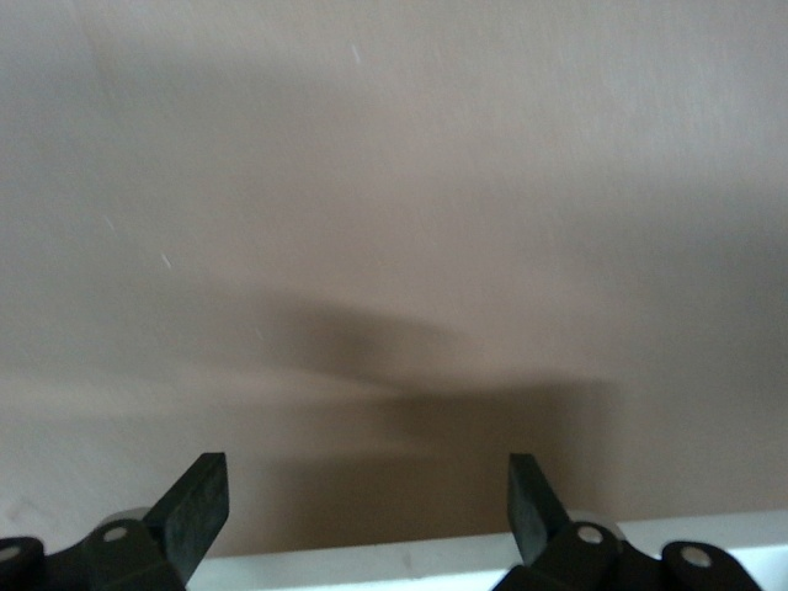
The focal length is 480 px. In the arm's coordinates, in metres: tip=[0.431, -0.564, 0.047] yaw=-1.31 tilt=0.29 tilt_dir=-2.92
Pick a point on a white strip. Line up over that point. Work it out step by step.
White strip: pixel (369, 560)
Spot straight below the gripper: (375, 393)
Error right in the picture ≈ 0.001 m
Error up in the picture ≈ -0.023 m
Picture right, in the arm's axes = (cos(yaw), sin(yaw)) = (cos(-1.31), sin(-1.31)) = (0.258, -0.966)
Picture up, in the arm's axes = (-sin(yaw), cos(yaw)) = (0.966, 0.258)
Move = error right × picture right + error up × picture up = 0.001 × (0.258, -0.966) + (-0.023) × (0.966, 0.258) = (-0.022, -0.007) m
Goal = tip + move = (0.431, -0.564) + (-0.022, -0.007) = (0.409, -0.571) m
Length of the move = √((-0.022)² + (-0.007)²) = 0.023 m
Lined up to begin with (within 0.02 m)? 0.023 ≥ 0.02, so no
